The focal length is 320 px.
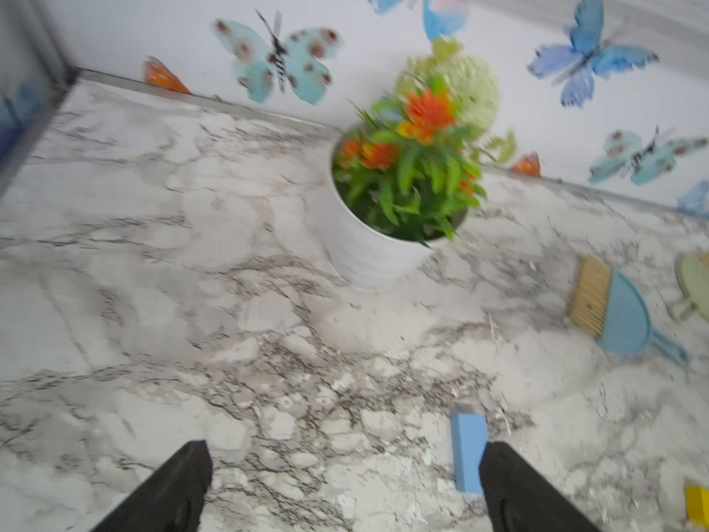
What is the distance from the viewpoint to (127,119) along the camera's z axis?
37.2 centimetres

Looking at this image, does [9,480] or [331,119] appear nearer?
[9,480]

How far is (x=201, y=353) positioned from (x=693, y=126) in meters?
0.680

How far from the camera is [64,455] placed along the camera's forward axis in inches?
8.90

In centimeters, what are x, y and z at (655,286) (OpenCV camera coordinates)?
(42.4, 2.8, 46.3)

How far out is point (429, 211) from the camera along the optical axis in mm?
222

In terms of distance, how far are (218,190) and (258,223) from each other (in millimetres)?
60

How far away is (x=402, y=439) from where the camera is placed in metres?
0.292

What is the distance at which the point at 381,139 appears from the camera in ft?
0.648

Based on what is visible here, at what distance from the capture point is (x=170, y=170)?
1.165 feet

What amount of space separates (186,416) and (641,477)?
45.2 centimetres

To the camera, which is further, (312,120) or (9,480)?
(312,120)

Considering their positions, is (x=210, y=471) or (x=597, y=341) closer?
(x=210, y=471)

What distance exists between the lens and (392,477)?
275mm

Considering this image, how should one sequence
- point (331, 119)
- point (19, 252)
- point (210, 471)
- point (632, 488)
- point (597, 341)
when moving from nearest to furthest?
point (210, 471)
point (19, 252)
point (632, 488)
point (597, 341)
point (331, 119)

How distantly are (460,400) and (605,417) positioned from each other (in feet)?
0.569

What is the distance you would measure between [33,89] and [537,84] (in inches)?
24.79

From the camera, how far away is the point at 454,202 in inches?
8.73

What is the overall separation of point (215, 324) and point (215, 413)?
74 millimetres

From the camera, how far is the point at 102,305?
277 millimetres

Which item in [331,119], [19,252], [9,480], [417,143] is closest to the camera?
[417,143]

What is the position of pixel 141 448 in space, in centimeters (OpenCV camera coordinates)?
(-16.9, 13.6, 24.0)

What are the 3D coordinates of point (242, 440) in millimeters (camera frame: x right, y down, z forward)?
(-95, 138, 259)
